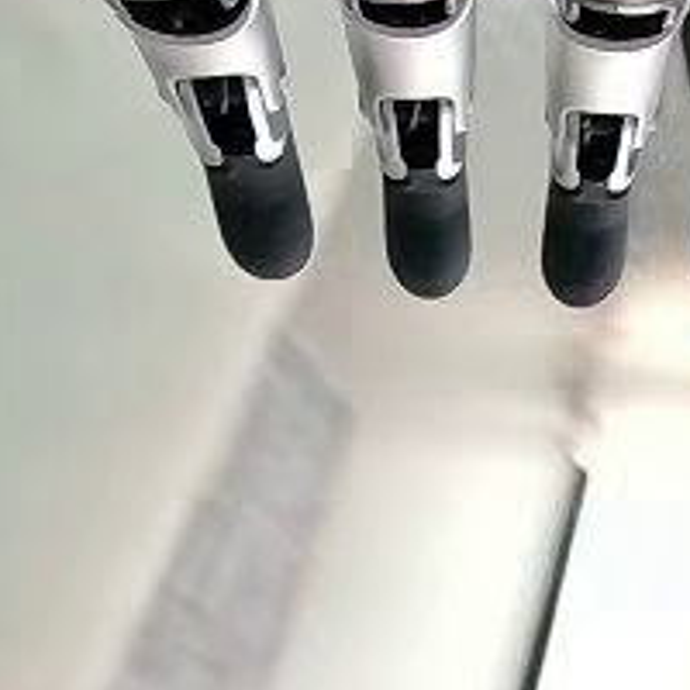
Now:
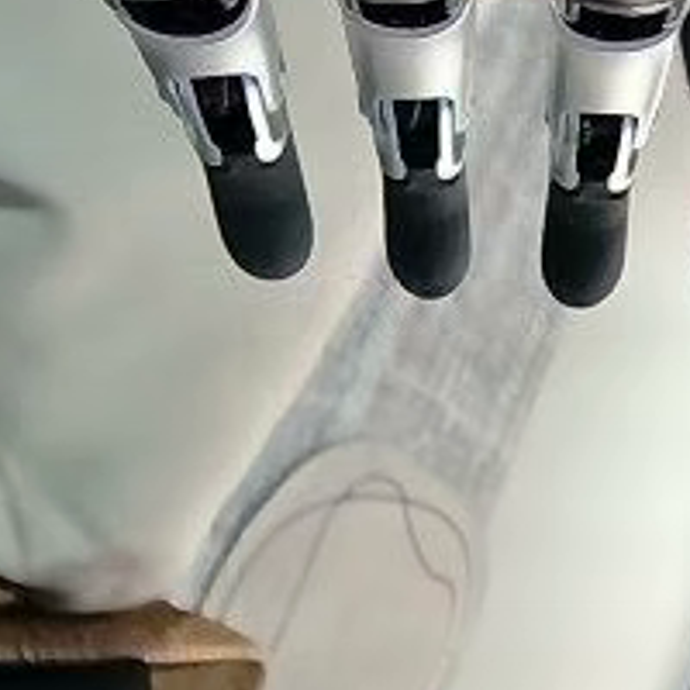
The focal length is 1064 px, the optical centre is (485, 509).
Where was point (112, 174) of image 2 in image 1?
out of view
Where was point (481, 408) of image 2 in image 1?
out of view
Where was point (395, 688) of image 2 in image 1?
out of view
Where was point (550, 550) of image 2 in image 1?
out of view
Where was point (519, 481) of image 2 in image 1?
out of view
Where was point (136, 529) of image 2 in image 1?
out of view
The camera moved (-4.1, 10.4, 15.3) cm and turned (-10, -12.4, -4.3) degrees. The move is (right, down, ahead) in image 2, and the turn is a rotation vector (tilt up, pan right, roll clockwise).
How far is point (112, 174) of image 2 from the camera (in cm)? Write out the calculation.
Match in image 1: out of view, so can't triangulate
Depth by eye ≈ 30.3 cm
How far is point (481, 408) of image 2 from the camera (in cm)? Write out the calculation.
Match in image 1: out of view, so can't triangulate
Depth by eye ≈ 116.2 cm
